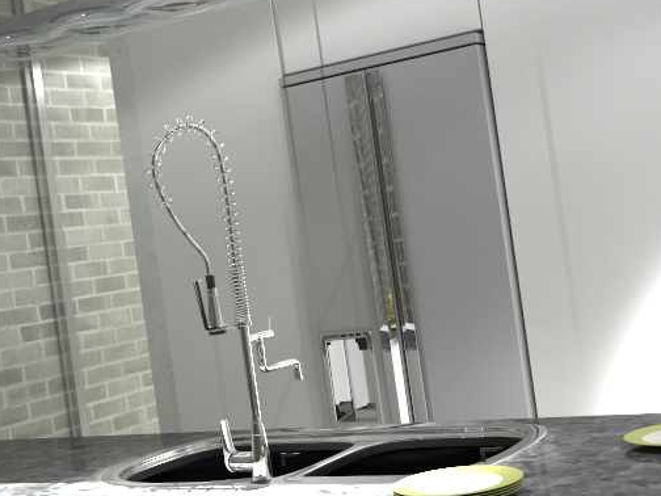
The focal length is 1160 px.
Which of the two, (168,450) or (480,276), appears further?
(480,276)

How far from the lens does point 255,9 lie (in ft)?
13.4

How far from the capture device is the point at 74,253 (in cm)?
548

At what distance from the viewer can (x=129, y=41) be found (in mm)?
4388

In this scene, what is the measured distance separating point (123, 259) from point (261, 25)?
5.43ft

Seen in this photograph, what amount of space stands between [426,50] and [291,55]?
54cm

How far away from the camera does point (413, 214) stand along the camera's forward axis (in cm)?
379

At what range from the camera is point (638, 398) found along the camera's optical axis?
3506 mm

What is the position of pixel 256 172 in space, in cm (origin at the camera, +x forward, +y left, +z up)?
(414, 26, 27)

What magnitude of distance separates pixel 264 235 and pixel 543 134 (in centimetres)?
109

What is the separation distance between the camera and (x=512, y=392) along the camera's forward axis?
3.66 m

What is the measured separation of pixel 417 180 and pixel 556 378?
765 millimetres

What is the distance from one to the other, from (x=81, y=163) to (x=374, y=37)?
80.8 inches

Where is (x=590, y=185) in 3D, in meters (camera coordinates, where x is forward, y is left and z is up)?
(3.53, -0.78, 0.19)

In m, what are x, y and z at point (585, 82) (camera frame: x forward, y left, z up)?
(3.51, -0.77, 0.50)

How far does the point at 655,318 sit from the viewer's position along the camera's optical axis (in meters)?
3.46

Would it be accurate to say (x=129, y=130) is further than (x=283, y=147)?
Yes

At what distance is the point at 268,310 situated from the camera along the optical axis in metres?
4.16

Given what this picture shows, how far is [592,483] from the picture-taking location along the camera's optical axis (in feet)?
6.28

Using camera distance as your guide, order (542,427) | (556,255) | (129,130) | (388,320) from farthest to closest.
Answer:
(129,130) > (388,320) > (556,255) > (542,427)

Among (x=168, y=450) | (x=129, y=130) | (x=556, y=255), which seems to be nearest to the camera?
(x=168, y=450)

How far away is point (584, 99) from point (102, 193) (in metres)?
2.59

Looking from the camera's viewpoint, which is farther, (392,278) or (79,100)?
(79,100)
